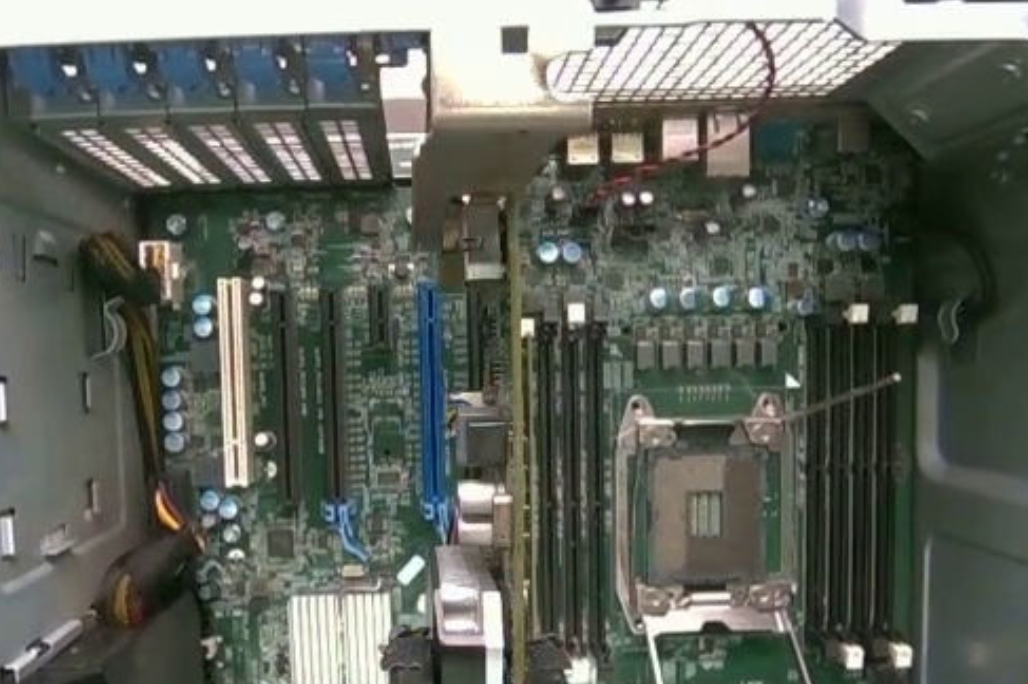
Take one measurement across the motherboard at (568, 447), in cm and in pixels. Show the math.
Real size ≈ 31.6 cm
Endpoints: (163, 447), (908, 447)
Apparent size = 908 − 163 = 745 px
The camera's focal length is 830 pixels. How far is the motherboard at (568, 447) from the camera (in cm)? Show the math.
Distance from the camera = focal length × real size ÷ apparent size = 830 × 31.6 ÷ 745 = 35.2 cm
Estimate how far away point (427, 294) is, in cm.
34.4
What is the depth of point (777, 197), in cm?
34.7
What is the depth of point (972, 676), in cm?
32.4
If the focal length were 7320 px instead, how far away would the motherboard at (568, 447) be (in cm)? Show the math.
Distance from the camera = focal length × real size ÷ apparent size = 7320 × 31.6 ÷ 745 = 310.5 cm
